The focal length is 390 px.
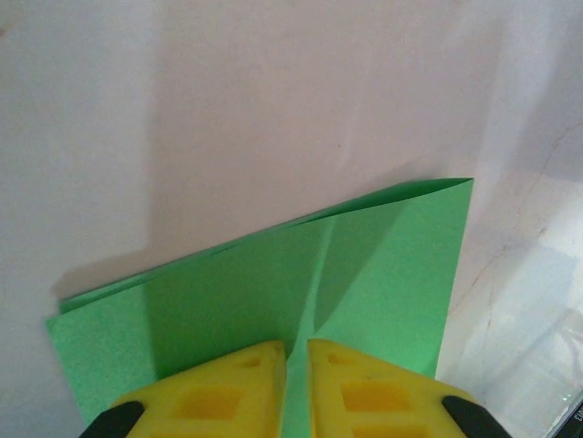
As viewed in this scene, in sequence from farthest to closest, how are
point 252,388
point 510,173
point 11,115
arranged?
point 510,173 → point 252,388 → point 11,115

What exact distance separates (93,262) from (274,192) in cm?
3.4

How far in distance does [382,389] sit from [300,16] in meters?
0.068

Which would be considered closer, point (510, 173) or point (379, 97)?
point (379, 97)

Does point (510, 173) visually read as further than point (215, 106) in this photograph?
Yes

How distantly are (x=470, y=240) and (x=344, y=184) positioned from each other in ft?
0.218

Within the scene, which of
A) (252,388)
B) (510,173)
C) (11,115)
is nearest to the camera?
(11,115)

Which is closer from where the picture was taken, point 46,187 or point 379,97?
point 46,187

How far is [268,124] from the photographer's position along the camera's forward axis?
2.80 inches

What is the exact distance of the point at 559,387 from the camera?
0.294 meters

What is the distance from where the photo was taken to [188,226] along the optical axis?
2.69 inches

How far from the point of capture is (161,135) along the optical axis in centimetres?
6.0

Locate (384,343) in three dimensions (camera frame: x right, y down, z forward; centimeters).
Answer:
(2.8, 3.8, 11.9)

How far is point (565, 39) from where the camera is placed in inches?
4.94

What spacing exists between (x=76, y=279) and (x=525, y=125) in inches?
5.37

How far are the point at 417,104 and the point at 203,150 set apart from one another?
5.5cm

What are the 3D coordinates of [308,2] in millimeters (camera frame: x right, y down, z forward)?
(3, -38, 68)

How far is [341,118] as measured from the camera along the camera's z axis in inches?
3.18

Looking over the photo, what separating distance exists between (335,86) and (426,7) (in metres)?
0.030

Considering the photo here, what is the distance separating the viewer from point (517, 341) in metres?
0.198

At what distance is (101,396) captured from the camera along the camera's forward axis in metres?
0.070

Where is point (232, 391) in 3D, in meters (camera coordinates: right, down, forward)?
(-0.011, 0.031, 0.070)

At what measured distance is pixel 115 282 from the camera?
0.210 feet
